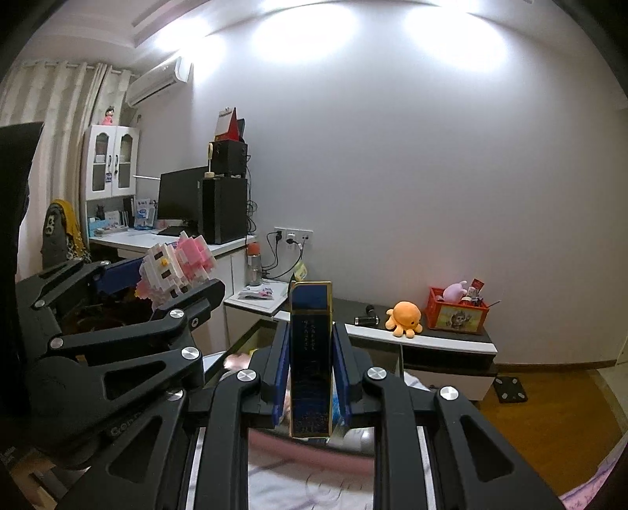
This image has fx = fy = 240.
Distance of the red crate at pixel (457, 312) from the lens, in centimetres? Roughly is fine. about 106 cm
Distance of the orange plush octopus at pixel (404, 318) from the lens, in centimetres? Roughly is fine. about 107 cm
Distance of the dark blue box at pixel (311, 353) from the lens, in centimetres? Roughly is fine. about 10 cm
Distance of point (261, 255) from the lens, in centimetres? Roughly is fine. about 155 cm
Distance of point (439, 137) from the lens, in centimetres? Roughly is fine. about 105 cm
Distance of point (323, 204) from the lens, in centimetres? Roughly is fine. about 135 cm
